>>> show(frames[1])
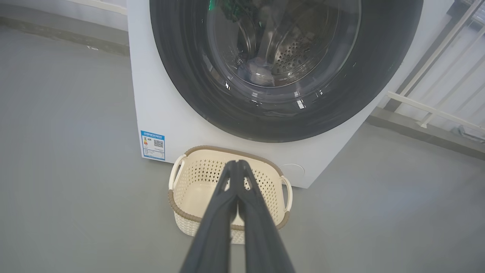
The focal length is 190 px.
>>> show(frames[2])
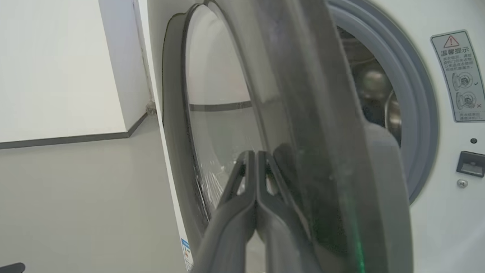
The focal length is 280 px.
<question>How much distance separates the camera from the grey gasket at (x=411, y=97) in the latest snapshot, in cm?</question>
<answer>About 24.1 cm.</answer>
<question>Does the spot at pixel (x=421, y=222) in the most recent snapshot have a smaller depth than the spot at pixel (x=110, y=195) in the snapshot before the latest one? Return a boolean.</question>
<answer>True</answer>
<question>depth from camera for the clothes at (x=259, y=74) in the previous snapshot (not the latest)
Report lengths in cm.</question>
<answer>About 41.7 cm.</answer>
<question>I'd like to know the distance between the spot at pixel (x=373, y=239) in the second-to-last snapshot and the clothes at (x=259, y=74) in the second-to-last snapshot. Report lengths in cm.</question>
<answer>About 61.2 cm.</answer>
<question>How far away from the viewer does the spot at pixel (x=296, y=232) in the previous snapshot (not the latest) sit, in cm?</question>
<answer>About 51.4 cm.</answer>
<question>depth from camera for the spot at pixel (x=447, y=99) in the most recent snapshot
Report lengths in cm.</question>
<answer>About 22.7 cm.</answer>
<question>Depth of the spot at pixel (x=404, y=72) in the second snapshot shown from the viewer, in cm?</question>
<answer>About 23.7 cm.</answer>
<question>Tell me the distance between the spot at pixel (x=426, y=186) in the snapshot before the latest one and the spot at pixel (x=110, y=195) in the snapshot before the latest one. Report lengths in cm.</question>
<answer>About 131.3 cm.</answer>
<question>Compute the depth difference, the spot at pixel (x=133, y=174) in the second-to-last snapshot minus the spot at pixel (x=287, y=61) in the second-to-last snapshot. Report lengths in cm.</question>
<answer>About 13.0 cm.</answer>
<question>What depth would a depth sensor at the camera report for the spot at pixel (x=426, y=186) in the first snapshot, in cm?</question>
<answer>About 87.1 cm.</answer>
